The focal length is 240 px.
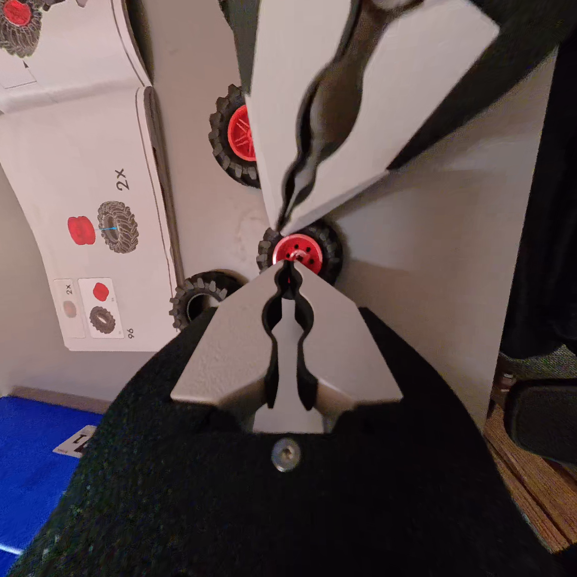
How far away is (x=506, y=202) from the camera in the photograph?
148 millimetres

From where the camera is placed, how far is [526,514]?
518mm

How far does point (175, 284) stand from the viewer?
191 millimetres

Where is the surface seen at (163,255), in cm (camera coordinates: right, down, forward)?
(-9.7, -2.6, 18.8)

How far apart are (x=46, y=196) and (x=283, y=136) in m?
0.213

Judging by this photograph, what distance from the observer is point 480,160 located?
146 millimetres

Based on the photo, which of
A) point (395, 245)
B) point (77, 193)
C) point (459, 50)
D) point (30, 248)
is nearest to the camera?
point (459, 50)

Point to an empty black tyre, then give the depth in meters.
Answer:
(195, 301), 0.183 meters

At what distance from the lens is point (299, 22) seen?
2.69 inches

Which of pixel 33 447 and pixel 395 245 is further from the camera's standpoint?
pixel 33 447

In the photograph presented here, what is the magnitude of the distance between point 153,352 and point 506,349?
1.116ft

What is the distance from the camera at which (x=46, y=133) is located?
0.177 m

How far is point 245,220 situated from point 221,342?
11.7 cm

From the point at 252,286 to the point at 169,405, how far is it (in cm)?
5.8

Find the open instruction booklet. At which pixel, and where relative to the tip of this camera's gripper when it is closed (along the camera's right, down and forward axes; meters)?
(77, 218), offset (-0.167, -0.041, 0.040)

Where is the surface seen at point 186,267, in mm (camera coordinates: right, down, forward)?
(-81, -16, 193)

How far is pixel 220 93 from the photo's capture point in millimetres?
162

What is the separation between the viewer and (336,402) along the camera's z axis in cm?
6.7

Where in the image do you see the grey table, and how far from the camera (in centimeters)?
(421, 249), 16.2 centimeters

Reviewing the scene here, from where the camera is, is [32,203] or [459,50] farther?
[32,203]
